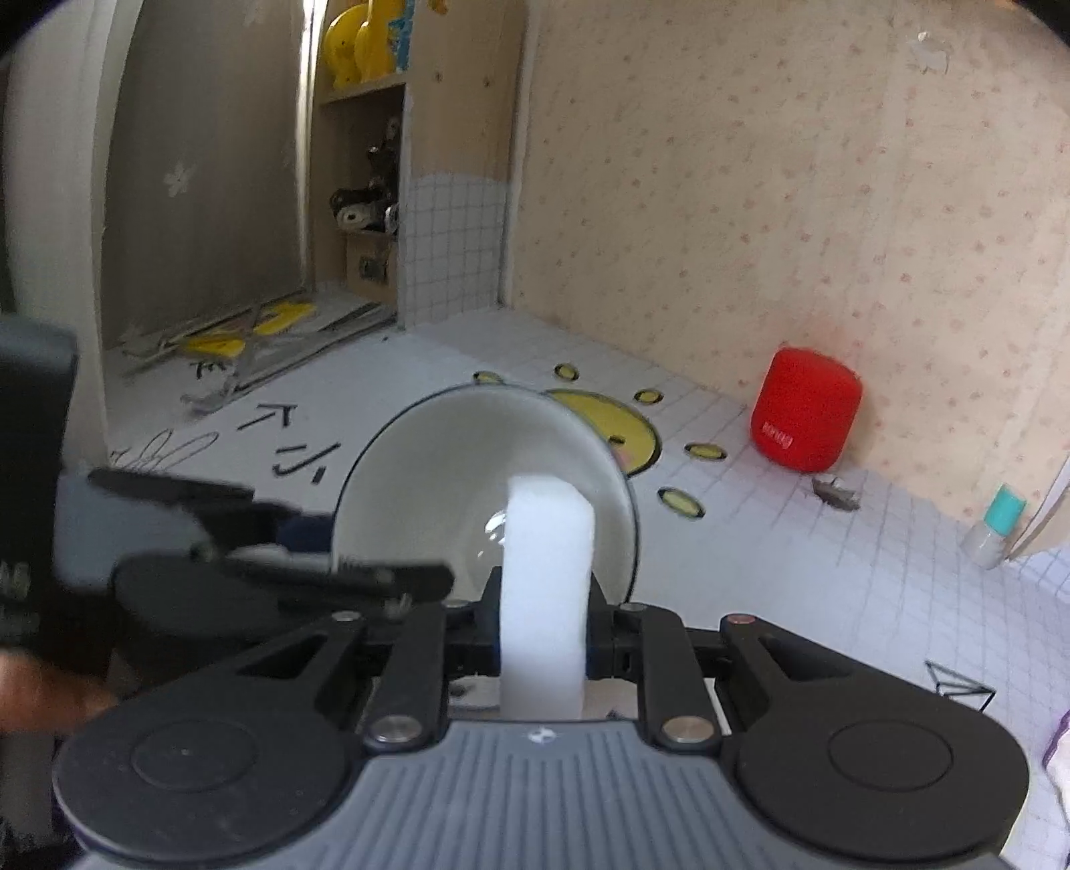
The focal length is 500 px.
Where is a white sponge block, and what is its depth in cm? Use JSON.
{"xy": [548, 542], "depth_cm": 9.6}
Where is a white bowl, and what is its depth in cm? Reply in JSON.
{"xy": [425, 494], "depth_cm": 18.2}
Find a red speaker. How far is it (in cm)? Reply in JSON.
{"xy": [808, 400], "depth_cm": 32.1}
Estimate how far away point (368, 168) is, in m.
0.541
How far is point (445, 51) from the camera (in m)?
0.344
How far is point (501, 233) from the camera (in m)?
0.522
